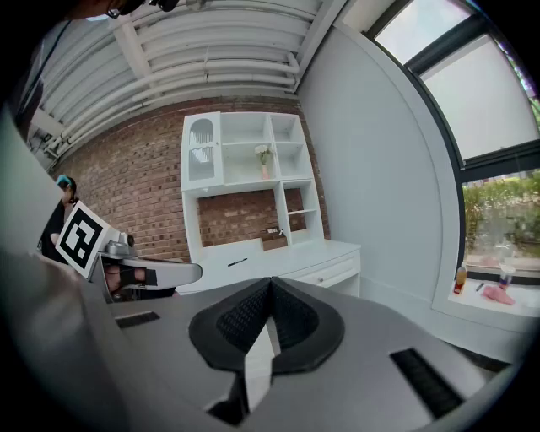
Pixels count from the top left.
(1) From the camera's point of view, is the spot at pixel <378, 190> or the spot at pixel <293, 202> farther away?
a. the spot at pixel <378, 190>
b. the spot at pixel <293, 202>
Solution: b. the spot at pixel <293, 202>
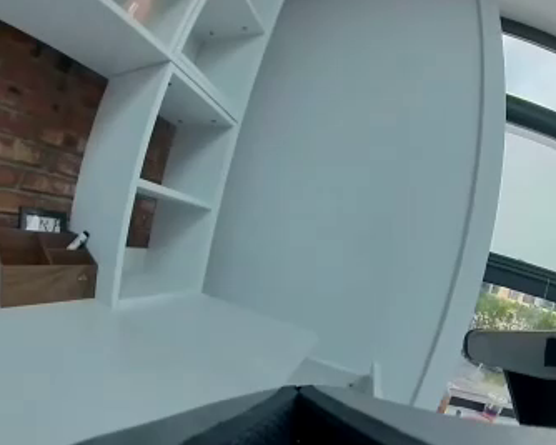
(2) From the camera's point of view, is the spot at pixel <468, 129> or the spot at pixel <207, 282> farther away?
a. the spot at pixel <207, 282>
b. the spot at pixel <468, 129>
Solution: a. the spot at pixel <207, 282>
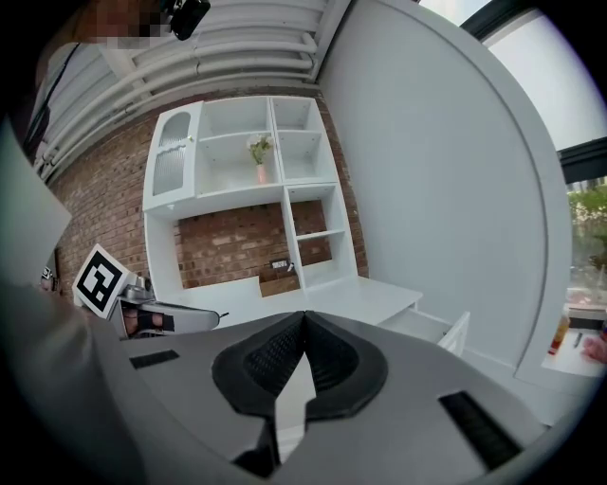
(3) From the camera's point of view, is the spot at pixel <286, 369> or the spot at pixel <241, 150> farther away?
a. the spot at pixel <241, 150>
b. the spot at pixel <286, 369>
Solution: a. the spot at pixel <241, 150>
